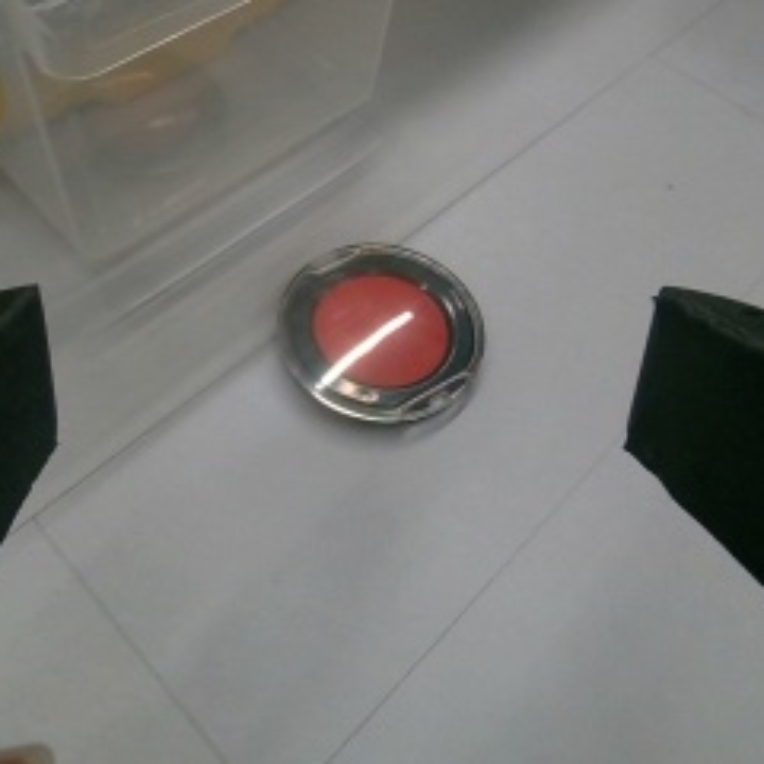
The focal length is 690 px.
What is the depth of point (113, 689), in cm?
16.0
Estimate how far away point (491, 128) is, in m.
0.267
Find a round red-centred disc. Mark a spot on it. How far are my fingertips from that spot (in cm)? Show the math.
Where the fingertips would meet: pixel (330, 352), depth ≈ 10.8 cm
Round red-centred disc: pixel (380, 326), depth ≈ 20.8 cm
Ahead = object depth - fingertip depth = 20.8 - 10.8 = 10.0 cm
Right of the fingertips ≈ 2.0 cm
Down from the fingertips ≈ -1.2 cm
Distance = √(ahead² + right² + down²) = √(10.0² + 2.0² + (-1.2)²) = 10.3 cm
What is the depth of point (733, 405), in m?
0.080
